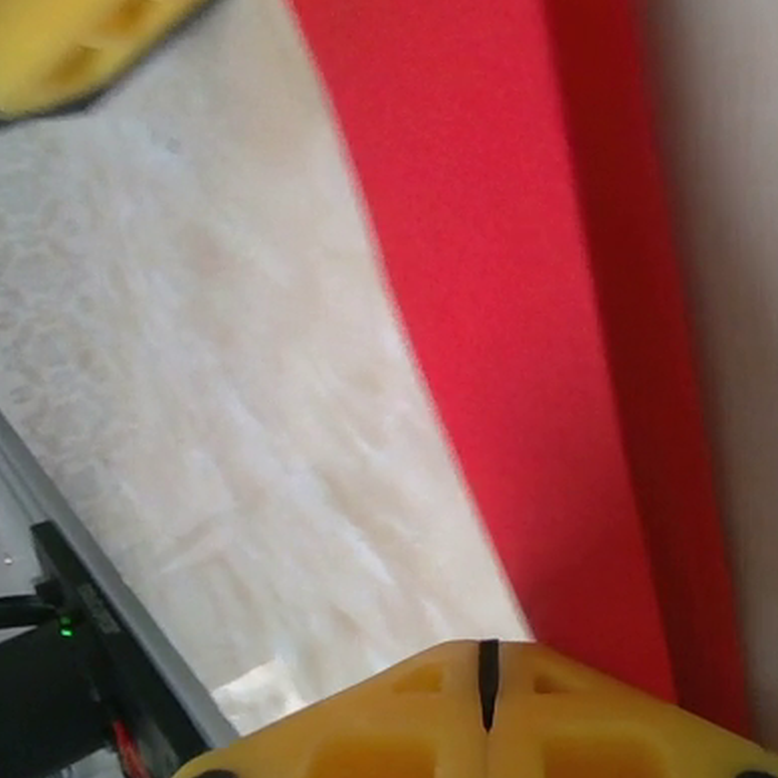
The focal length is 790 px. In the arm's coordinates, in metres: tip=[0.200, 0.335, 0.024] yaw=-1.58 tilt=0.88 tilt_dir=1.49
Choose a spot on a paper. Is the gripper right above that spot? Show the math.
Paper: at (487, 298)
Spot straight below the gripper: (576, 632)
Gap right in the picture ≈ -0.006 m
Gap up in the picture ≈ 0.046 m
Picture right, in the arm's axes = (cos(yaw), sin(yaw)) = (cos(-1.58), sin(-1.58)) = (-0.009, -1.000)
Picture up, in the arm's axes = (-sin(yaw), cos(yaw)) = (1.000, -0.009)
Move = gap right × picture right + gap up × picture up = -0.006 × (-0.009, -1.000) + 0.046 × (1.000, -0.009) = (0.046, 0.006) m
New position = tip + move = (0.200, 0.335) + (0.046, 0.006) = (0.246, 0.341) m
Length of the move = √(0.046² + 0.006²) = 0.046 m
Lined up (within 0.02 m)? 0.046 ≥ 0.02, so no
